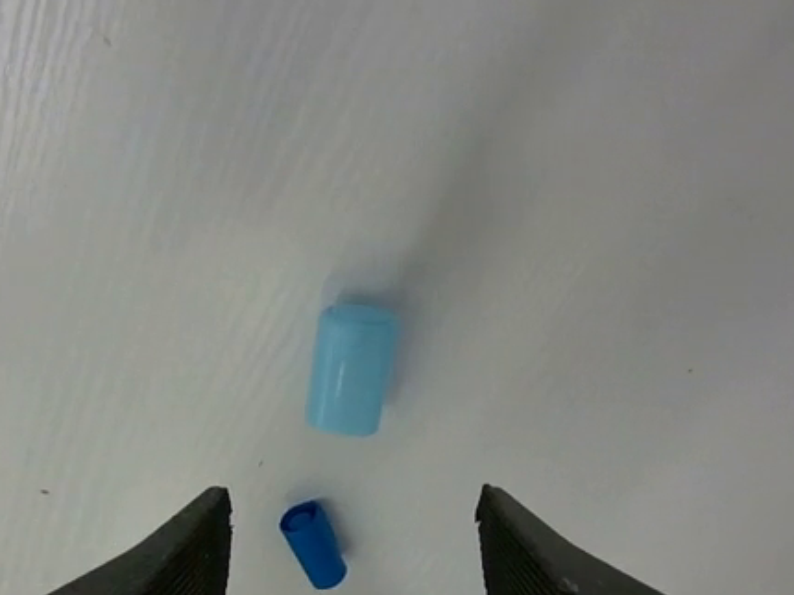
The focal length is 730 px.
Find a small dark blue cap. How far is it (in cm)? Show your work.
Location: (309, 529)
Endpoints: (295, 505), (335, 585)
Apparent size = √((335 - 295)² + (585 - 505)²) = 89 px
Real size ≈ 3.3 cm
Depth = focal length · real size / apparent size = 730 · 3.3 / 89 = 27.1 cm
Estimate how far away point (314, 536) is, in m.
0.254
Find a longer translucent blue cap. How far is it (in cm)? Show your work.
Location: (357, 335)
Endpoints: (343, 432), (361, 306)
Apparent size = √((361 - 343)² + (432 - 306)²) = 127 px
Real size ≈ 4.0 cm
Depth = focal length · real size / apparent size = 730 · 4.0 / 127 = 23.0 cm
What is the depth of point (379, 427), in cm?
23.0
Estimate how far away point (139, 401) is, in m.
0.237
